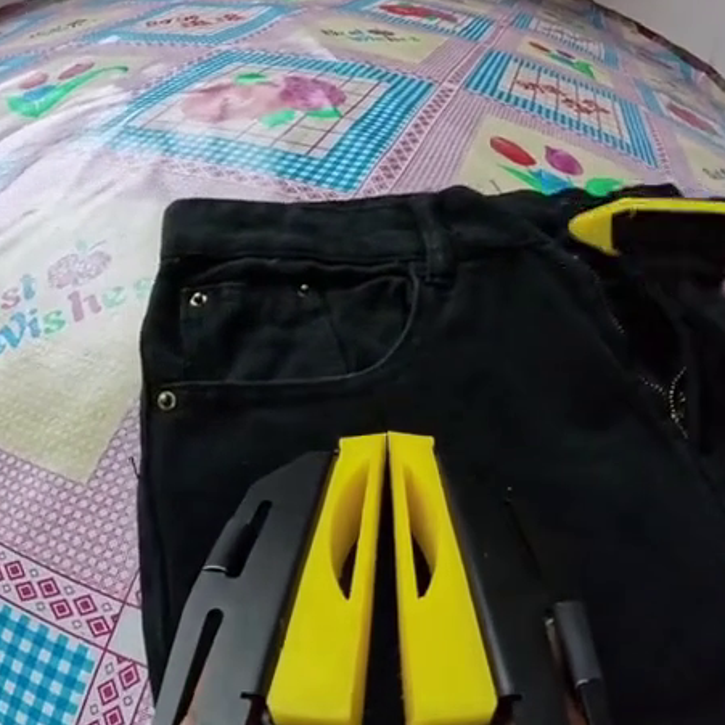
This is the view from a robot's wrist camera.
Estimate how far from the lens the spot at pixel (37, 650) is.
12.7 cm
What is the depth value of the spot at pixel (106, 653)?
13.2 cm
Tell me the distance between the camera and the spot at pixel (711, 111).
80.1 cm
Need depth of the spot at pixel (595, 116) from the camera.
51.5 cm
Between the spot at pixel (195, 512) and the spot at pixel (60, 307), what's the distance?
15.2 cm
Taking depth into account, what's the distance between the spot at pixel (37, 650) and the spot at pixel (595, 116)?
72.8 cm
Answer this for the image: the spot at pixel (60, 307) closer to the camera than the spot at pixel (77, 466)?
no
